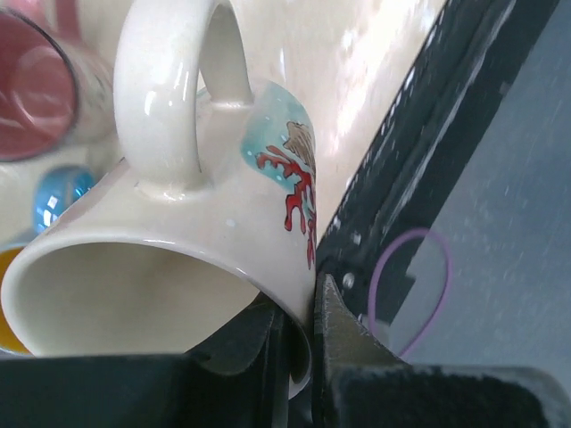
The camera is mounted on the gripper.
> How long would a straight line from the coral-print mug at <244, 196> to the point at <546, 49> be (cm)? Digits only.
45.1
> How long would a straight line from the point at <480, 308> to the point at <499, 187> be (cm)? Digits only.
15.9
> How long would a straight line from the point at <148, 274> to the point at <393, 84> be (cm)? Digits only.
32.2
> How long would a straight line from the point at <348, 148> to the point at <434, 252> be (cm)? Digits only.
16.3
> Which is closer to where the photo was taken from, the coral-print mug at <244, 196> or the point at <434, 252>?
coral-print mug at <244, 196>
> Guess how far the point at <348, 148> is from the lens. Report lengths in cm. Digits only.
39.7
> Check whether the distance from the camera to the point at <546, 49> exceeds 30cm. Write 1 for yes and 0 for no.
1
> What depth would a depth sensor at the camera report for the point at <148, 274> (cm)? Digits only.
16.2
